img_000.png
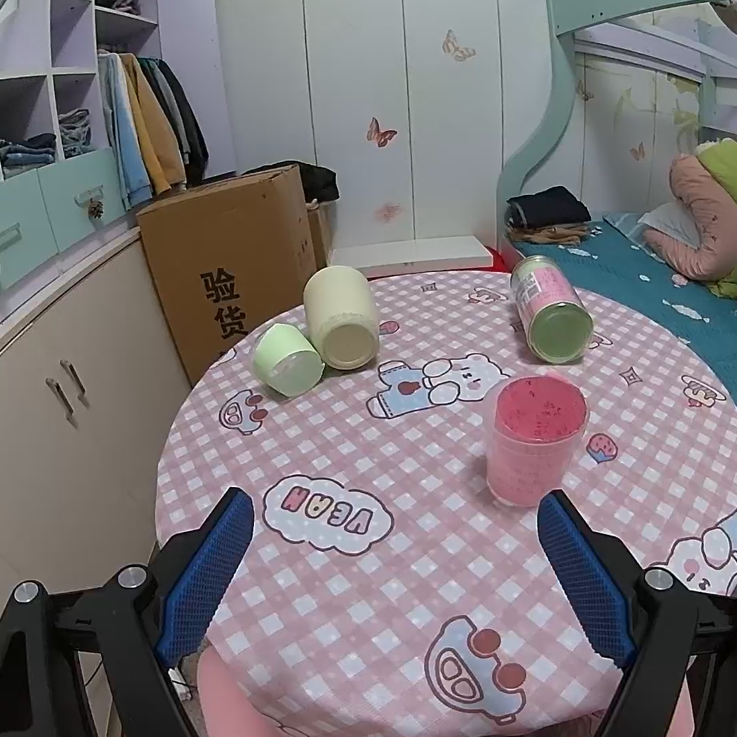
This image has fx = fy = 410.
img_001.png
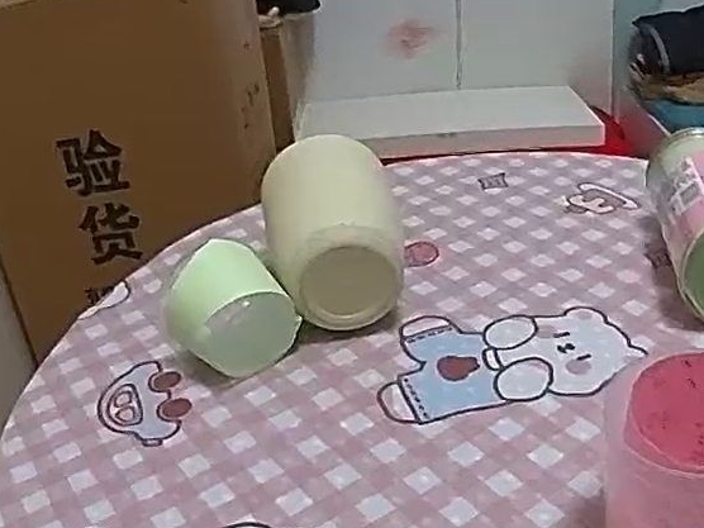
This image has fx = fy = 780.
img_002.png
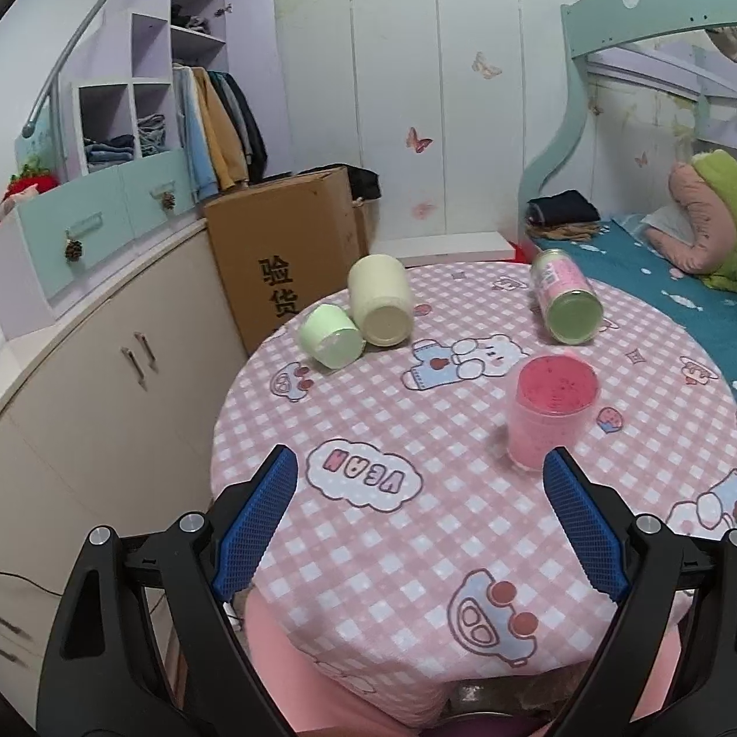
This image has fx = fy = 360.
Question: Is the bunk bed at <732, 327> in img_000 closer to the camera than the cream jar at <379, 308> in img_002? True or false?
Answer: false

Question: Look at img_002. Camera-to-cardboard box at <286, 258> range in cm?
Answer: 107.5

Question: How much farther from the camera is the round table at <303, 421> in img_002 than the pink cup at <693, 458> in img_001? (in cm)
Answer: 8.3

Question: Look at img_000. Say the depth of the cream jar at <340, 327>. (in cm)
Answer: 37.9

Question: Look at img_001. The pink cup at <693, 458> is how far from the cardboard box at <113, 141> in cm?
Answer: 105.5

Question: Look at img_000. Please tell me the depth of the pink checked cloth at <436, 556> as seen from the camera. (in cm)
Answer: 24.4

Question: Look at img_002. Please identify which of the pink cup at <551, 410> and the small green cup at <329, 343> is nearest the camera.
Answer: pink cup

